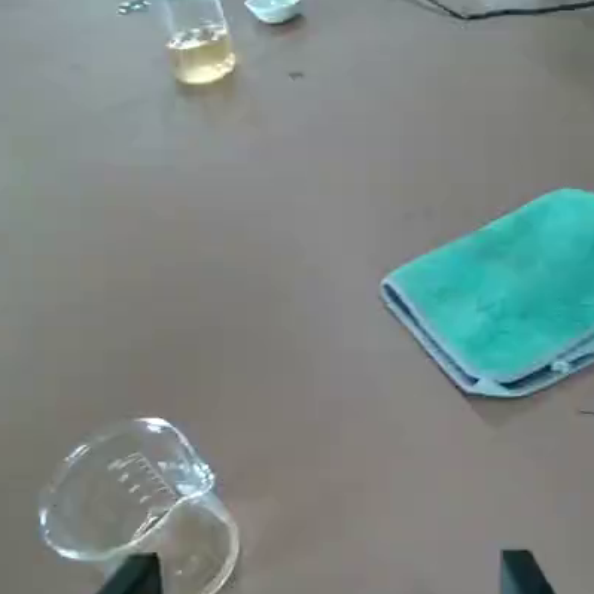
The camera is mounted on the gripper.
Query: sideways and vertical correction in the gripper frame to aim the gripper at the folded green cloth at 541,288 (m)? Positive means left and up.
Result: [-0.107, 0.071]
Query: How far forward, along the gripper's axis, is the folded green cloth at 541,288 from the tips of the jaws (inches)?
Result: 7.3
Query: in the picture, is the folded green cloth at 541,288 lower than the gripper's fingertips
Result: no
